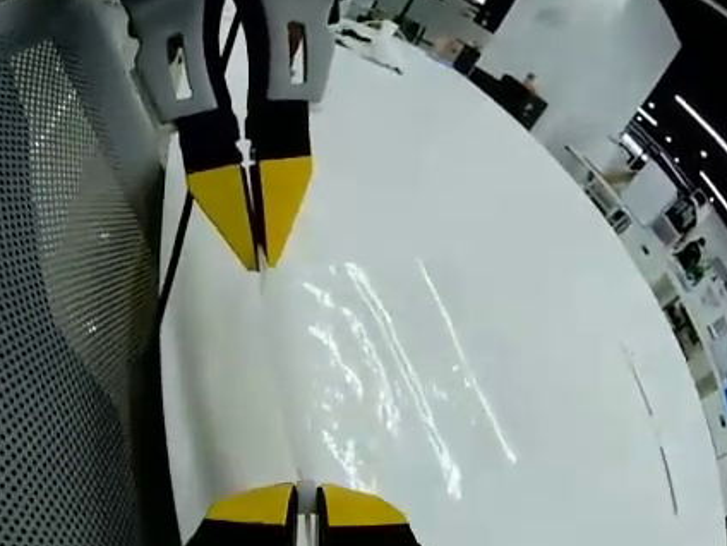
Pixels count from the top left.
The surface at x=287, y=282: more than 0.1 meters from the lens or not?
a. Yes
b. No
a
